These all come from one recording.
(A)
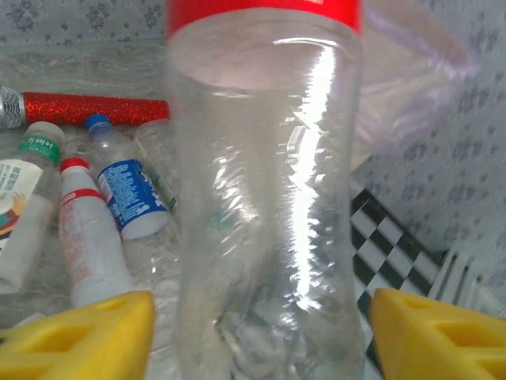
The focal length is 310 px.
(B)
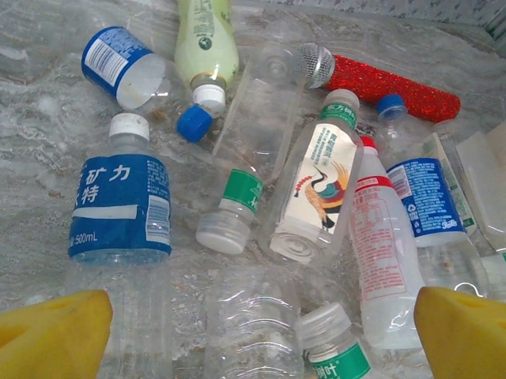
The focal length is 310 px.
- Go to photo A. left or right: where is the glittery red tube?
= left
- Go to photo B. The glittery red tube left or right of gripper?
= right
